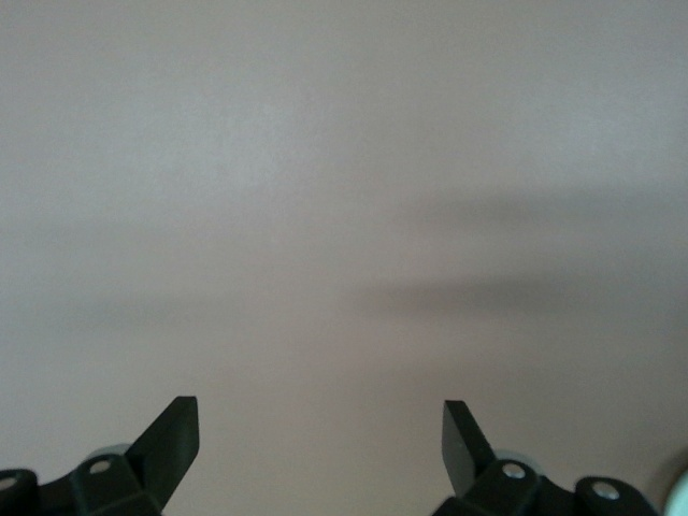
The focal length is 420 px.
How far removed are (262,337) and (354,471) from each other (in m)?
0.192

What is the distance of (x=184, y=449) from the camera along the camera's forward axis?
0.457 ft

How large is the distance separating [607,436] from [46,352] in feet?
2.090

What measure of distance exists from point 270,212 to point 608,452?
1.490ft

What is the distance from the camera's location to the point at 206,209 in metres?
0.426

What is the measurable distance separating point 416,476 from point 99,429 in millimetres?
377

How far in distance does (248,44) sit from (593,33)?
0.316 metres

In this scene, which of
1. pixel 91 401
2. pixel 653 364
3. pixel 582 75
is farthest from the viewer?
pixel 91 401

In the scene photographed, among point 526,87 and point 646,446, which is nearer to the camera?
point 526,87

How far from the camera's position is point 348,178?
41.1 cm

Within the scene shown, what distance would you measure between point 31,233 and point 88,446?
0.259 m

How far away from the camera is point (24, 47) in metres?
0.402

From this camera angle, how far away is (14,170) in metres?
0.428

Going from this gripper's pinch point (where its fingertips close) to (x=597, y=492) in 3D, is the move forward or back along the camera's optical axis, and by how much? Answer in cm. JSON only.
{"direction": "back", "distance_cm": 7.0}

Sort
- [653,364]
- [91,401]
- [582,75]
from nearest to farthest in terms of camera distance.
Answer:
[582,75]
[653,364]
[91,401]

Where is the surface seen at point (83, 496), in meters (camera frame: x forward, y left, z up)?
(0.096, 0.061, -0.054)

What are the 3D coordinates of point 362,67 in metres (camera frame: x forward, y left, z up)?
(0.389, -0.014, 0.183)

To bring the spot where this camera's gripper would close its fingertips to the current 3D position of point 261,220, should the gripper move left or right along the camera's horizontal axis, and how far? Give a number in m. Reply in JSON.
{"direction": "left", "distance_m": 0.077}

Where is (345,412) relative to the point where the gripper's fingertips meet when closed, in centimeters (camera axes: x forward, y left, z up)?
(30.2, -0.8, -10.5)

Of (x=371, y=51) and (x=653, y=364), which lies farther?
(x=653, y=364)

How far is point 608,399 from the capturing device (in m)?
0.446

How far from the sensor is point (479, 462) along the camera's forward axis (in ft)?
0.373

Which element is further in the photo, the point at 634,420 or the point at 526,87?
the point at 634,420

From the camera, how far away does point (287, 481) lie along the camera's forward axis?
0.489 m

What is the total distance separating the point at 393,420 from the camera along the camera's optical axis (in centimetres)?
46.5

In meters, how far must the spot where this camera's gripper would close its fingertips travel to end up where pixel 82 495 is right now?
0.086

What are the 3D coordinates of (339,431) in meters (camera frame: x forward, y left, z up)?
(0.472, 0.009, -0.192)
